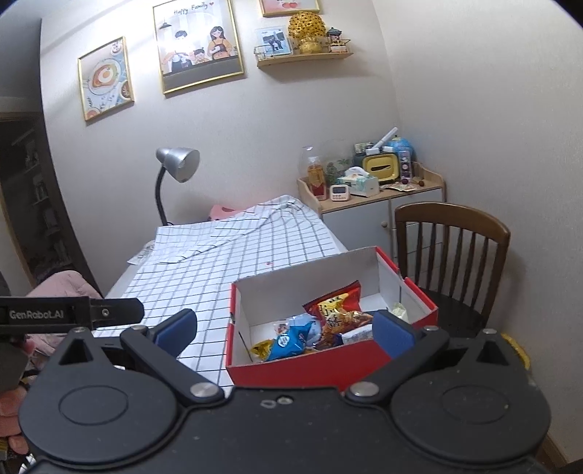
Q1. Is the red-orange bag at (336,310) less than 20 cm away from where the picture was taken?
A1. nope

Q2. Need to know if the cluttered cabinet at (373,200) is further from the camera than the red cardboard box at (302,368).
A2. yep

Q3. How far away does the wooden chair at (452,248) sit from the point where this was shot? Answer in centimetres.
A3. roughly 90.8 cm

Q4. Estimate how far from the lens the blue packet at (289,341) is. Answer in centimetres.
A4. roughly 38.6 cm

